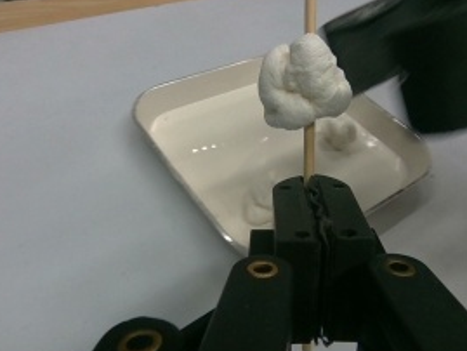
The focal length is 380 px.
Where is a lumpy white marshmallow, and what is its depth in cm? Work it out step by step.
Position in the image: (304, 89)
Edges: (261, 100), (338, 68)
Apparent size = √((338 - 261)² + (100 - 68)²) = 83 px
Actual size ≈ 2.7 cm
Depth = focal length · actual size / apparent size = 380 · 2.7 / 83 = 12.4 cm
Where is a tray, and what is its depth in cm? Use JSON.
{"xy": [230, 157], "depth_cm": 23.8}
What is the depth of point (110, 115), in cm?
25.0
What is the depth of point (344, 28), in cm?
12.3
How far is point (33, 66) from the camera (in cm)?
27.3
